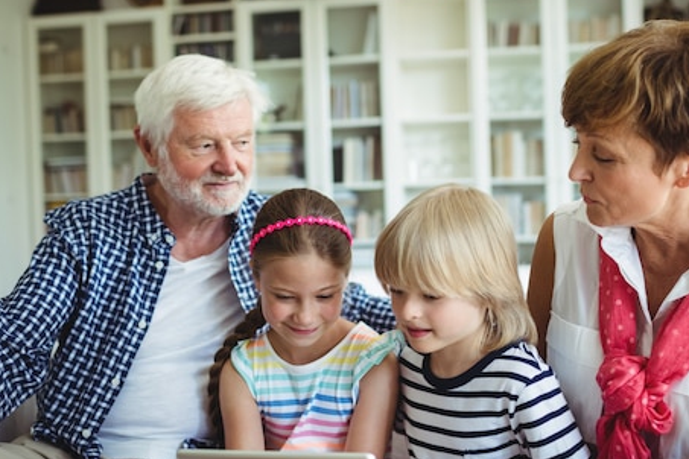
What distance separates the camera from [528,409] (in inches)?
49.0

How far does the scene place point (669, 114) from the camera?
1.15 meters

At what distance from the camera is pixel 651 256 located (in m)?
1.34

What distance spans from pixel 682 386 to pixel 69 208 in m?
1.26

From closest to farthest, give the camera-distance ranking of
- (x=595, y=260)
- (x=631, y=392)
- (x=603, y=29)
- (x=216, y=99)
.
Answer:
(x=631, y=392), (x=595, y=260), (x=216, y=99), (x=603, y=29)

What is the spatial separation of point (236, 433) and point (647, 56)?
904 mm

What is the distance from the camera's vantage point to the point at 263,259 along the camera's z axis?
1.43 metres

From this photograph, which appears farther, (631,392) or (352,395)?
(352,395)

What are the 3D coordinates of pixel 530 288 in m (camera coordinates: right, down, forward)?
(0.35, 0.11, 1.54)

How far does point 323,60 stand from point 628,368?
13.9ft

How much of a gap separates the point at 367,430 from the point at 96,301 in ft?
2.19

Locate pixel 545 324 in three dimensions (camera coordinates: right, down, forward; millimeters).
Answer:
(368, 174, 1506)

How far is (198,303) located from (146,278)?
0.39 ft

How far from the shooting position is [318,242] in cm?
141

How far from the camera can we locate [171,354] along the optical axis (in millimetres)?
1720

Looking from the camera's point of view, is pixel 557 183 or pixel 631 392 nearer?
pixel 631 392

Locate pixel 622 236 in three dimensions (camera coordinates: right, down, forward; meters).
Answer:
(0.45, 0.01, 1.33)

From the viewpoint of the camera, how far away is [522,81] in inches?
200

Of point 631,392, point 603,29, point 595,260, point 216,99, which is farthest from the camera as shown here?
point 603,29

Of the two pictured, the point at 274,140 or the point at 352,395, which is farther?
the point at 274,140

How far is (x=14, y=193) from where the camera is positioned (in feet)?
18.4

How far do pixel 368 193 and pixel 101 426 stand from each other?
3708 millimetres

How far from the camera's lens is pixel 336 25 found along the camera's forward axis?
5.34 meters
